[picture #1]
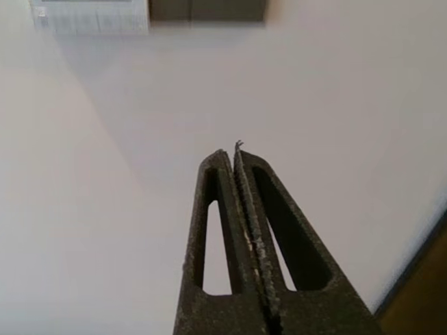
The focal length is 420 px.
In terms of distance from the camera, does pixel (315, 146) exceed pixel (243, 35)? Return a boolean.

True

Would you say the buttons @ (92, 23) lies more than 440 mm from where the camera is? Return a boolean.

False

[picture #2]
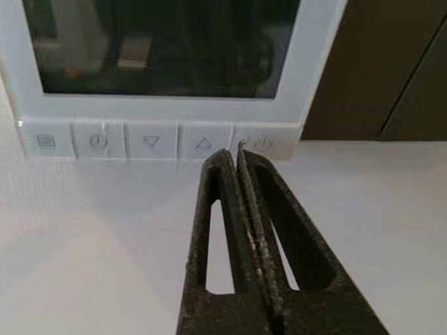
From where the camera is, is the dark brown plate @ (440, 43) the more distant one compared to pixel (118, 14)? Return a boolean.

True

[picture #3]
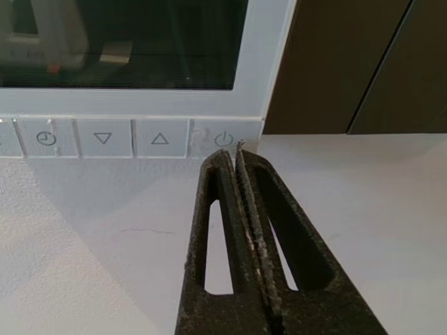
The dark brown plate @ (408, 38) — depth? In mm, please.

115

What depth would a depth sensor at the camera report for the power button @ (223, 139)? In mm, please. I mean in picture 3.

120

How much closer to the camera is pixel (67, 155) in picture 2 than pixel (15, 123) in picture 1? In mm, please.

221

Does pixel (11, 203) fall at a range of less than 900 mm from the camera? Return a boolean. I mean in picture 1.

True

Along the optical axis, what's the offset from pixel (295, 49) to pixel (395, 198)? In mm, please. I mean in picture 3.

73

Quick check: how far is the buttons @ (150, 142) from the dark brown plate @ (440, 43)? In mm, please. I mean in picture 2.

86

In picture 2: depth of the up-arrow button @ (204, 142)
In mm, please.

125

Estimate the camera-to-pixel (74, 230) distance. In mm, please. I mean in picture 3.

171

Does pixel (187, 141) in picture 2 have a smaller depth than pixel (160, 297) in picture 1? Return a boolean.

True

